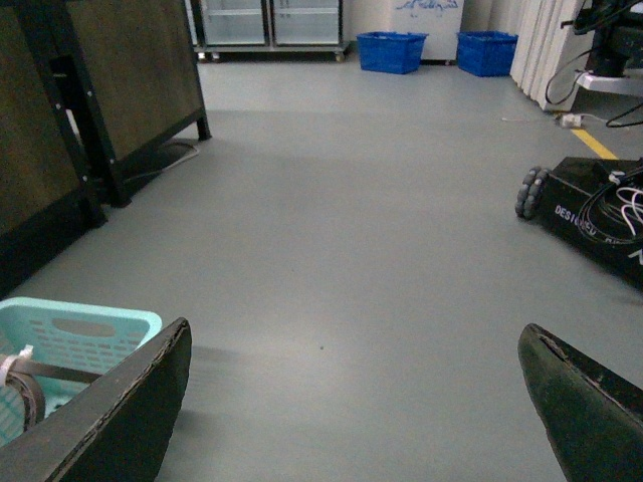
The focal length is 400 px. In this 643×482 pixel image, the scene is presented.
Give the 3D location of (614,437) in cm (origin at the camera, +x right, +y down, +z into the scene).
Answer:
(5.2, 3.4, 7.1)

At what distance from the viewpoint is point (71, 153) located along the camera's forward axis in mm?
1130

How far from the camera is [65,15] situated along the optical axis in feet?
3.541

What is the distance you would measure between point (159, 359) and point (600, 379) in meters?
0.087

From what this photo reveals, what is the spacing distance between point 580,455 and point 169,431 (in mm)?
86

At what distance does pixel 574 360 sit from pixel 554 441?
0.019m

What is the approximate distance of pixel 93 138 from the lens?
4.036ft

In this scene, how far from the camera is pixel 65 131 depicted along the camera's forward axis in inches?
43.52

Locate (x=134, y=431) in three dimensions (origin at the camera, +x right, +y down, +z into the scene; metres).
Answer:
(-0.035, 0.034, 0.074)

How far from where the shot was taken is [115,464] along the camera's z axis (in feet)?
0.226

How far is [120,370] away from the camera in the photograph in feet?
0.253

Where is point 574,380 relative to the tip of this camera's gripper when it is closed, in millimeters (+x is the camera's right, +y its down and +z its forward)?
(43, 5, -21)

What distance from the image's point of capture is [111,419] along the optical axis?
6.7 centimetres

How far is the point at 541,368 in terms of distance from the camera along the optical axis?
3.54 inches

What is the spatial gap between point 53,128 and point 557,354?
1.288 meters

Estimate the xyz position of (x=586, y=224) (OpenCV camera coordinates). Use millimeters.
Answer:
(664, -54, 995)

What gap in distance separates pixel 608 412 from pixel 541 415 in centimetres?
2.1

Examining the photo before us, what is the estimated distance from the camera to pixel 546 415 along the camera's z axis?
0.088 metres

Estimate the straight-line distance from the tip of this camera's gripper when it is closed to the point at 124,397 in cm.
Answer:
5.3

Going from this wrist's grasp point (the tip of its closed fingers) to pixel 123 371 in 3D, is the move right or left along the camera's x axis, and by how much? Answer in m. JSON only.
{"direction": "left", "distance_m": 0.046}
